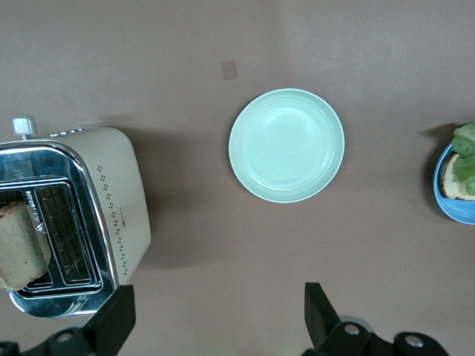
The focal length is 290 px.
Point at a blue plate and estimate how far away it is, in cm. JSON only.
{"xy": [287, 137], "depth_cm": 50.5}
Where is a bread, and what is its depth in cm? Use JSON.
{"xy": [25, 254], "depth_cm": 36.0}
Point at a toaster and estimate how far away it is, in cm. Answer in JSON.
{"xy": [76, 177], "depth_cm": 34.0}
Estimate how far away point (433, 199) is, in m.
0.55
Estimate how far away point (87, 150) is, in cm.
36.3
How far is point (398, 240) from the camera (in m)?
0.58
